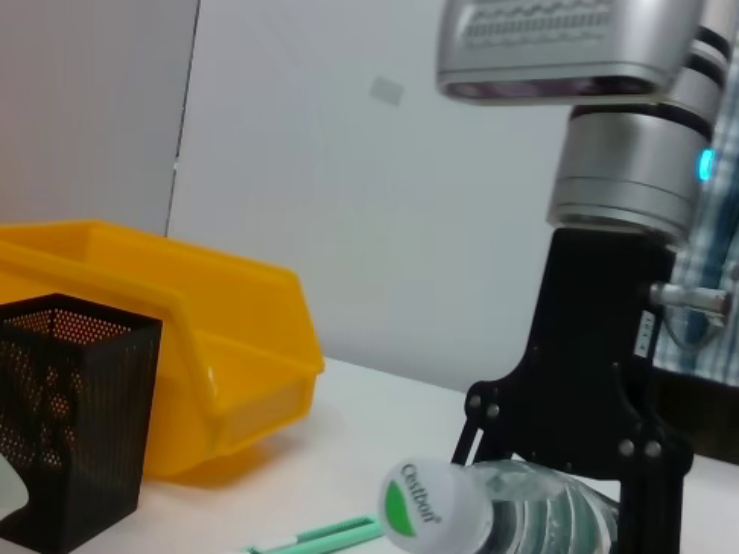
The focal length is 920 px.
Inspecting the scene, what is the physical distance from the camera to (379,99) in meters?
0.875

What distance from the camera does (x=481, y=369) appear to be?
90.0 cm

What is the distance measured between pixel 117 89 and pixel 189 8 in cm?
13.1

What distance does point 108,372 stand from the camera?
1.519ft

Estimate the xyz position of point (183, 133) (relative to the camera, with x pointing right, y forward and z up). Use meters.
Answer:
(-0.185, 0.910, 0.143)

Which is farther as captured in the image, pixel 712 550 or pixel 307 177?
pixel 307 177

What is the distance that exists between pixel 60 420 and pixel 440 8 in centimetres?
55.9

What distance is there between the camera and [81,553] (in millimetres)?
463

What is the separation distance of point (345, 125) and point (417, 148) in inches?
2.84

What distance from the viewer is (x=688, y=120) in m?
0.316

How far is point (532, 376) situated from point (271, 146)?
1.948 feet

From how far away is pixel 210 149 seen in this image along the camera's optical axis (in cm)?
91.0

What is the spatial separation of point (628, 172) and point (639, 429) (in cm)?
8.8

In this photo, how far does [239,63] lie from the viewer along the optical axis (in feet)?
2.924

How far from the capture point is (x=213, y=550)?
48.8cm

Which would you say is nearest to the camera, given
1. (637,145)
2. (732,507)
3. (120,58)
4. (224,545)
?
(637,145)

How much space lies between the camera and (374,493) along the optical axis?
1.961 ft

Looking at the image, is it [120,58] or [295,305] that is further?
[120,58]

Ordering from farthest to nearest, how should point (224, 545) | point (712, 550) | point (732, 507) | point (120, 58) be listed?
point (120, 58) > point (732, 507) > point (712, 550) > point (224, 545)

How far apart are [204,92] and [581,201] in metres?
0.642

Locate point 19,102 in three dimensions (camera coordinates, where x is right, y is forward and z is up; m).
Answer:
(-0.260, 0.678, 0.129)

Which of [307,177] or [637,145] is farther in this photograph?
[307,177]

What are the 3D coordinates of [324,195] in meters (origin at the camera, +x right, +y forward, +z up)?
(-0.044, 0.900, 0.080)
